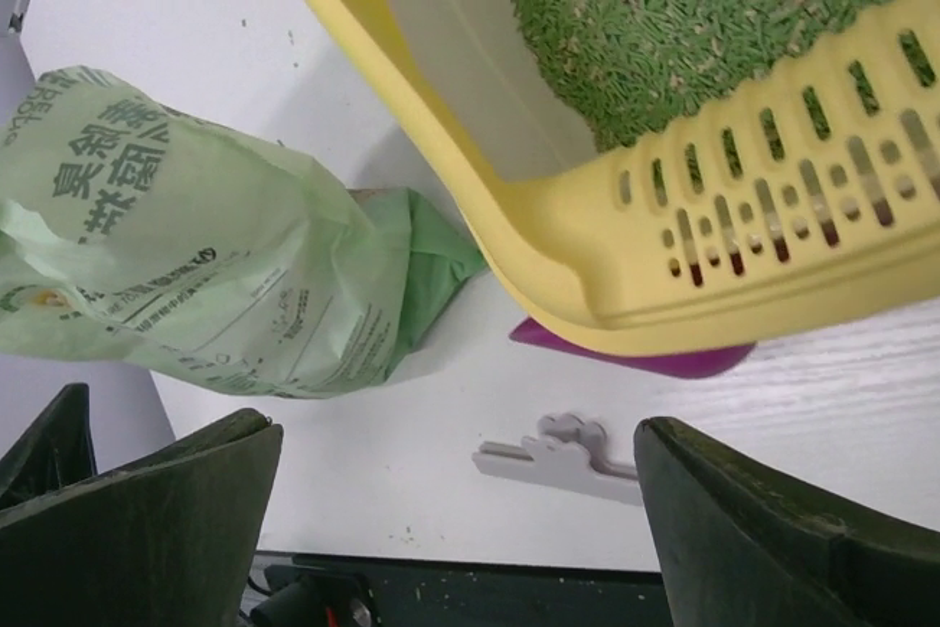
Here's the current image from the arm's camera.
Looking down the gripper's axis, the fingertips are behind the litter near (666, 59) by 0.167 m.
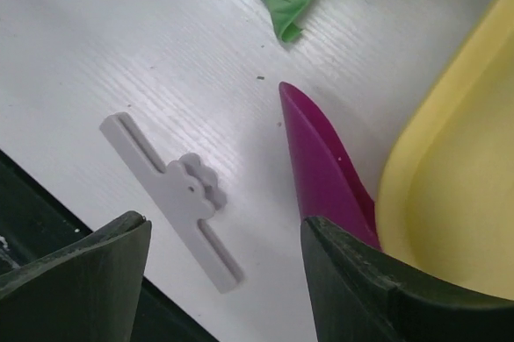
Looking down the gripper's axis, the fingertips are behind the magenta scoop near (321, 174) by 0.041 m.
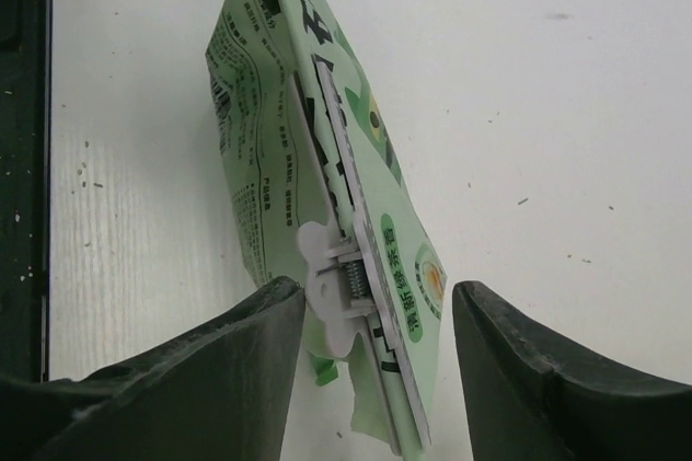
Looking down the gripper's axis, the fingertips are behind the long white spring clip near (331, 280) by 0.009 m.
